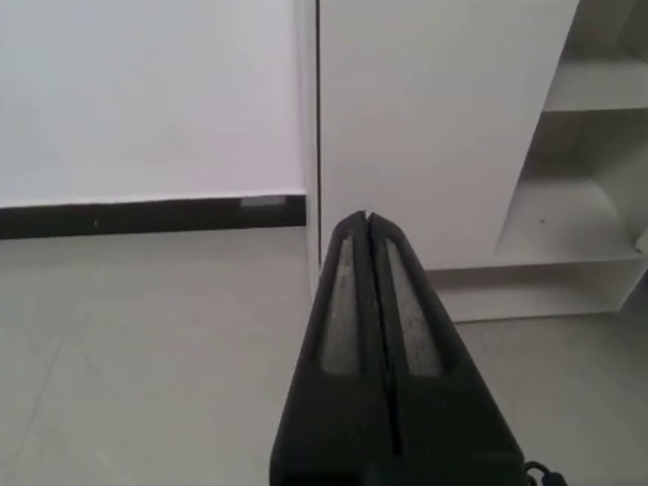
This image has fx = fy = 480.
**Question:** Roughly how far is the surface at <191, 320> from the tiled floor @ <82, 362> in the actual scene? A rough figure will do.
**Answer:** It comes to 6 in.

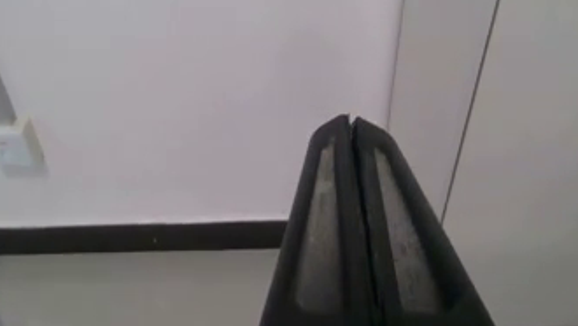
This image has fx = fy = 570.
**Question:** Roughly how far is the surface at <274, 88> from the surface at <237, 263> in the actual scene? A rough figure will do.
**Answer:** It comes to 12 in.

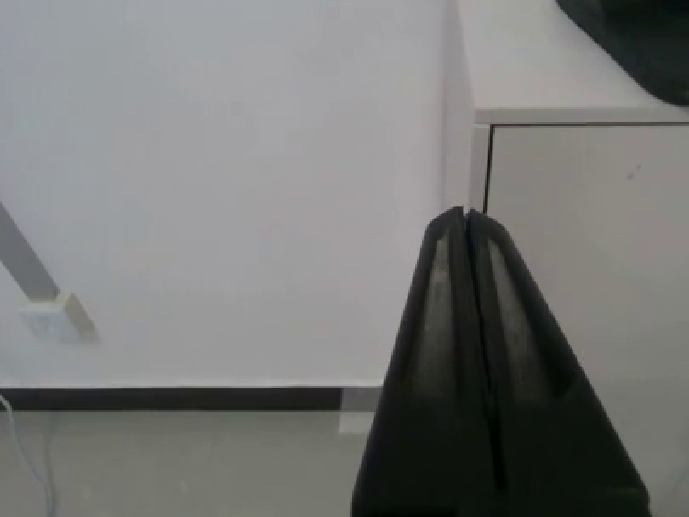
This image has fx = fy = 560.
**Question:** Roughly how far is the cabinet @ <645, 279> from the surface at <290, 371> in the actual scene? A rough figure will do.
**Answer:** It comes to 23 in.

